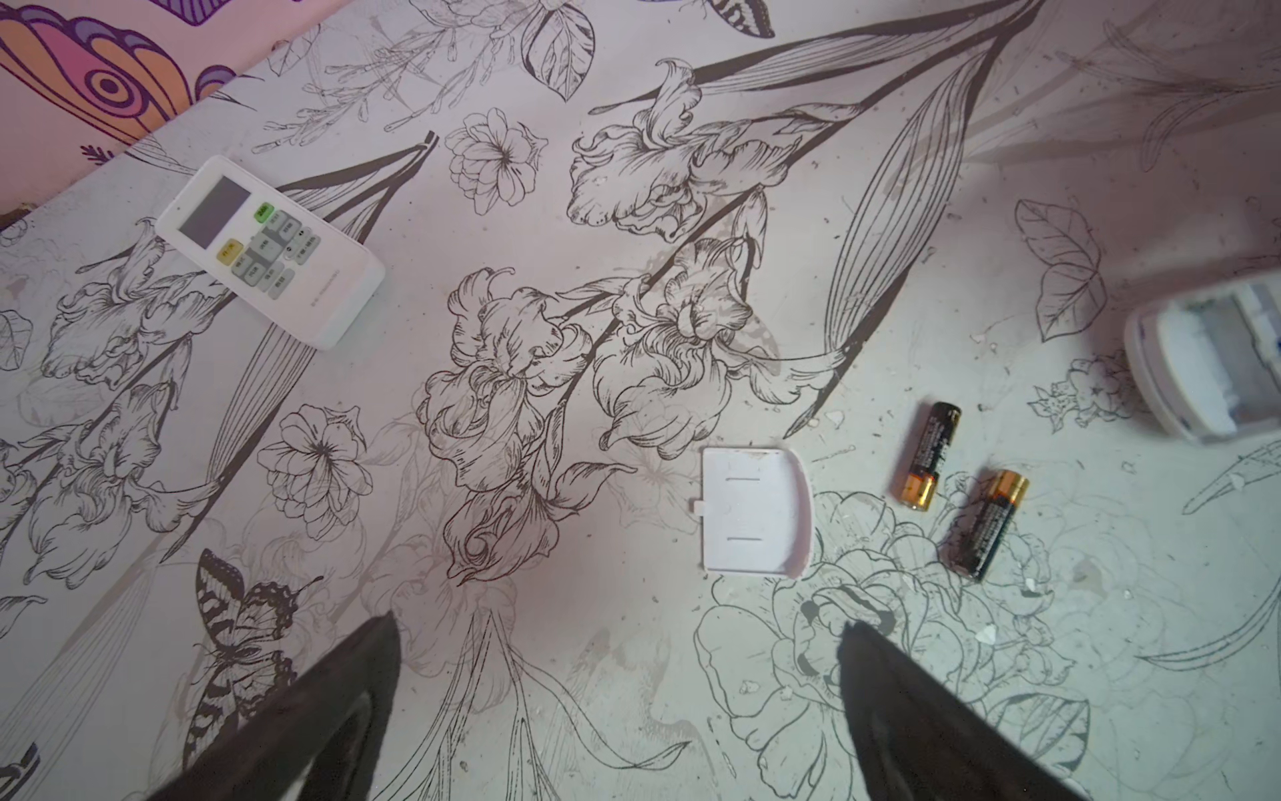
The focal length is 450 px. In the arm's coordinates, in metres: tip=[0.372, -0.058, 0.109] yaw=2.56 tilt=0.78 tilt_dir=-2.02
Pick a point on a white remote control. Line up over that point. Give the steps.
White remote control: at (304, 274)
Spot straight below the gripper: (642, 596)
Offset right in the picture ≈ -0.167 m
Offset up in the picture ≈ 0.145 m
Picture right, in the arm's axes = (cos(yaw), sin(yaw)) = (cos(2.56), sin(2.56)) = (-0.836, 0.549)
Picture up, in the arm's axes = (-sin(yaw), cos(yaw)) = (-0.549, -0.836)
Move = offset right · picture right + offset up · picture up = -0.167 · (-0.836, 0.549) + 0.145 · (-0.549, -0.836) = (0.060, -0.213) m
Target = tip + move = (0.372, -0.058) + (0.060, -0.213) = (0.432, -0.271) m
Length of the move = √(0.060² + (-0.213)²) = 0.221 m
Lined up before the move (within 0.02 m)? 0.221 ≥ 0.02, so no
